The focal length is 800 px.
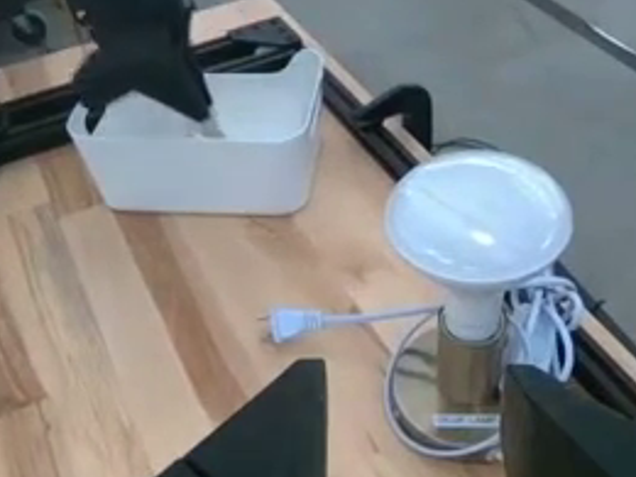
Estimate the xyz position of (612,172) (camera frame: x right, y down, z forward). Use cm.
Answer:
(76.1, -17.0, 204.0)

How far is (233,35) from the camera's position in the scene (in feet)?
2.823

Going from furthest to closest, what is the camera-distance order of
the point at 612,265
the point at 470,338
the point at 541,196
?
the point at 612,265, the point at 470,338, the point at 541,196

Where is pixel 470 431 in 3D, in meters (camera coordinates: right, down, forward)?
(0.094, 0.118, 0.483)

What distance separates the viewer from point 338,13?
2.820 metres

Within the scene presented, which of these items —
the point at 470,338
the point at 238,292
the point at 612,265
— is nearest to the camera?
the point at 470,338

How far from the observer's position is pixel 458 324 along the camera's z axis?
458 mm

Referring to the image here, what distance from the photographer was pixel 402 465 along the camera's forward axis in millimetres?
487

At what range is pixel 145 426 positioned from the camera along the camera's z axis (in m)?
0.524

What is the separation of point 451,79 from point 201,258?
6.321 feet

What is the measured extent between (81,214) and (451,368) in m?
0.364

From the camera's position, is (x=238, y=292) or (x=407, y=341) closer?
(x=407, y=341)

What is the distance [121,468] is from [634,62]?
2.310 metres

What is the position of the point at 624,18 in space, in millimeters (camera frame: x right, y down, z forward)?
(1013, -725, 2613)

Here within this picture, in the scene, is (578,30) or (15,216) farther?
(578,30)

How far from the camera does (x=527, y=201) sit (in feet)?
1.332

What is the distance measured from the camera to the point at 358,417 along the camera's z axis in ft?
1.696

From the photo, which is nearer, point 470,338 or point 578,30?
point 470,338

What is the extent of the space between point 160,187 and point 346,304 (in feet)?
0.615

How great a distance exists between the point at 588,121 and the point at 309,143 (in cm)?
177.8

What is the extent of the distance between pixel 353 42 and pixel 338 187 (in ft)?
6.752

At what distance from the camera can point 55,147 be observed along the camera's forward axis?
764mm

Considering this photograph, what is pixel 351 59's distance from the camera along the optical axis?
2569mm
